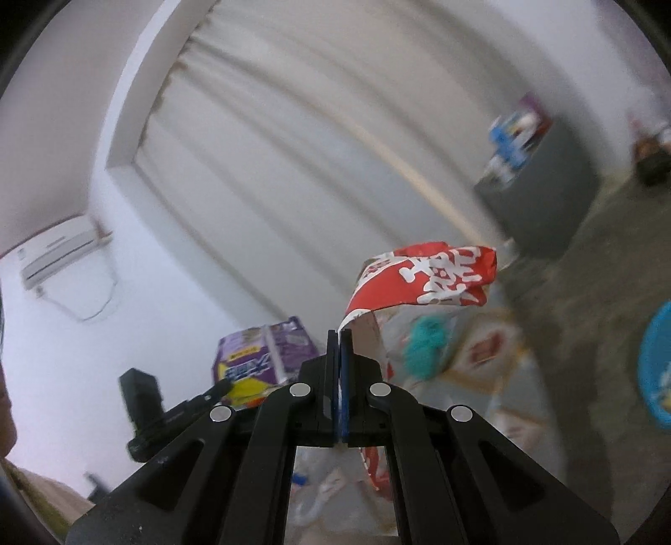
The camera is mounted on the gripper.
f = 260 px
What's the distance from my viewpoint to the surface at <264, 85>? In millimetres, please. It's 1072 mm away.
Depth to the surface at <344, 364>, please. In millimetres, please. About 100 mm.
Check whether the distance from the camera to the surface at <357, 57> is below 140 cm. Yes.
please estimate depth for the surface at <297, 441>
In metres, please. The camera is 0.069 m from the surface at <297, 441>.
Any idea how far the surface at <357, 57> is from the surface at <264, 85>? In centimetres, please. Around 51.7 cm, point to point.
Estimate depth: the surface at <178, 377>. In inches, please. Looks like 55.0 in.
